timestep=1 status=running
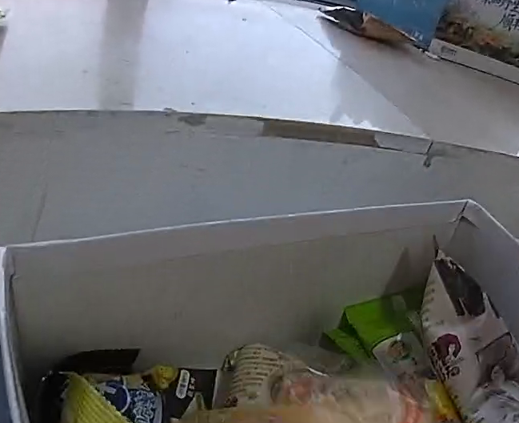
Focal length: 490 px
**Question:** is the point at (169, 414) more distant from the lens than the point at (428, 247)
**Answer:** nope

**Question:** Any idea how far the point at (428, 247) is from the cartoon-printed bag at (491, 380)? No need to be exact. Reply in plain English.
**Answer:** Roughly 101 millimetres.

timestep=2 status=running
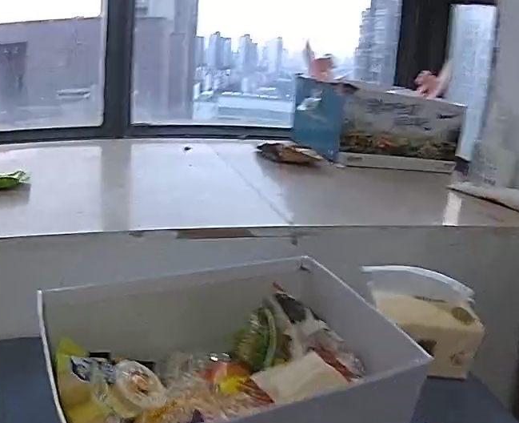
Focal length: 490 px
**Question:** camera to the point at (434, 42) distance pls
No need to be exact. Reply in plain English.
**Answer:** I'd estimate 1162 millimetres.

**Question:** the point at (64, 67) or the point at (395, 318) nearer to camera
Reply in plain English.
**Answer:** Looks like the point at (395, 318).

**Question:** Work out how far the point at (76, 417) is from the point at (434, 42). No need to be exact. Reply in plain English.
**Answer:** Around 1185 millimetres.

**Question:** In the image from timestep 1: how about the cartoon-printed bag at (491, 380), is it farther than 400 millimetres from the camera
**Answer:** nope

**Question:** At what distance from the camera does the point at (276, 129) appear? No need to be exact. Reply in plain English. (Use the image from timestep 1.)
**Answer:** 323 millimetres or so.

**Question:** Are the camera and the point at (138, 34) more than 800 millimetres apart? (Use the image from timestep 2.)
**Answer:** yep

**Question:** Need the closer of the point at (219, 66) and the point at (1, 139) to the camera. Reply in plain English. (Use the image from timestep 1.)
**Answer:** Going with the point at (1, 139).

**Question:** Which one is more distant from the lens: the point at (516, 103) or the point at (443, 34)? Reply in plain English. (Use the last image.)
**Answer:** The point at (443, 34).

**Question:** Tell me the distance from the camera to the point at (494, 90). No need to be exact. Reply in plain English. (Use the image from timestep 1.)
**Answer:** Its depth is about 632 millimetres.

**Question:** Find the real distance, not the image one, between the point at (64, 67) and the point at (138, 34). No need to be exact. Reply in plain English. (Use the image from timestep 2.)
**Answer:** ~176 millimetres

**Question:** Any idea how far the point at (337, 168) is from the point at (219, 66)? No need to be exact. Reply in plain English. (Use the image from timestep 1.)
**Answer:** My estimate is 128 millimetres.

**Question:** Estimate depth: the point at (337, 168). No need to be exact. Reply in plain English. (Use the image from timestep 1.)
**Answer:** That's 353 millimetres.

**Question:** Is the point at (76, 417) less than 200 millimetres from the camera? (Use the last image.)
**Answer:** nope

